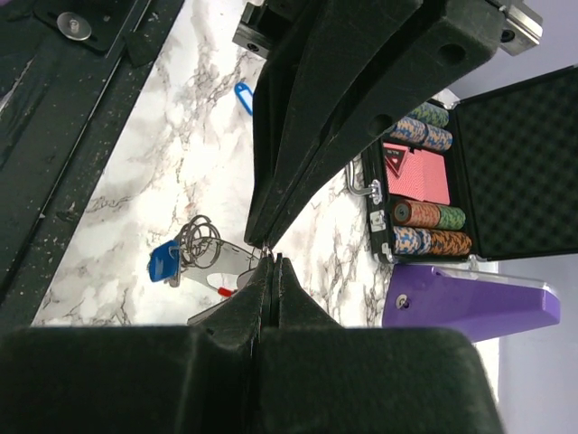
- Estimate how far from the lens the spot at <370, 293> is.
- 50.5 cm.
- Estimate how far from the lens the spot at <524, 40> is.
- 10.9 cm.
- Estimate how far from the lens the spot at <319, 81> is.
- 11.3 cm.
